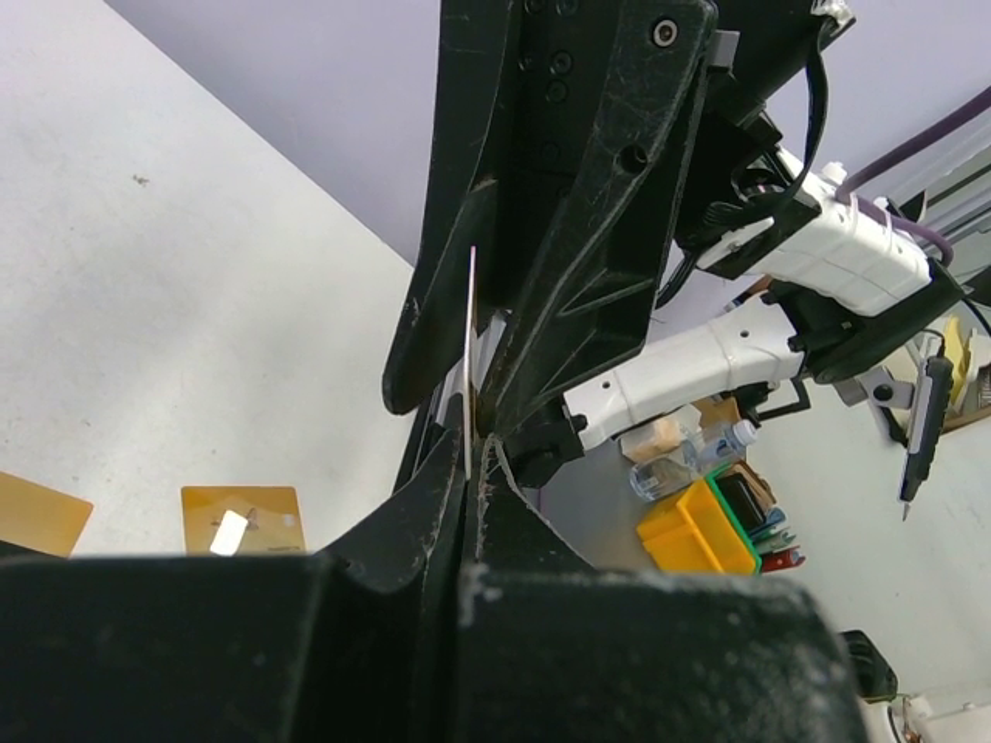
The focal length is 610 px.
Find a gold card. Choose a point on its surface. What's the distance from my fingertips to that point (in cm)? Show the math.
Where the fingertips would meet: pixel (471, 448), depth ≈ 14.9 cm
Gold card: pixel (228, 519), depth ≈ 41.5 cm
Ahead = object depth − fingertip depth = 41.5 − 14.9 = 26.6 cm
Right of the fingertips ≈ -17.6 cm
Down from the fingertips ≈ 7.9 cm
Straight-line distance = √(ahead² + right² + down²) = √(26.6² + (-17.6)² + 7.9²) = 32.9 cm
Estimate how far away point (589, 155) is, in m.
0.157
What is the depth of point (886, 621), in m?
2.169
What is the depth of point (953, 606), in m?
2.116
